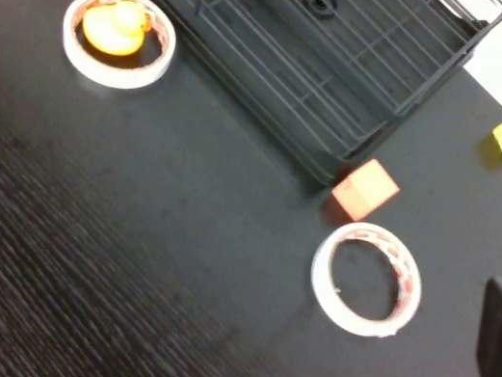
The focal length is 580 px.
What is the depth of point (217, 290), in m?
0.460
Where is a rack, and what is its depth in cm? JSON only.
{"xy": [301, 43], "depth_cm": 58.2}
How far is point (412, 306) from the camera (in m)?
0.500
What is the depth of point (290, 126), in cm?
53.1
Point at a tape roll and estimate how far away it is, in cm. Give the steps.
Position in the image: (356, 231)
Endpoints: (326, 240), (407, 322)
Span in pixels = sqrt((407 - 326)^2 + (322 - 240)^2) = 115 px
True span ≈ 9.5 cm
Distance from the camera = focal length * true span / span in pixels = 580 * 9.5 / 115 = 47.9 cm
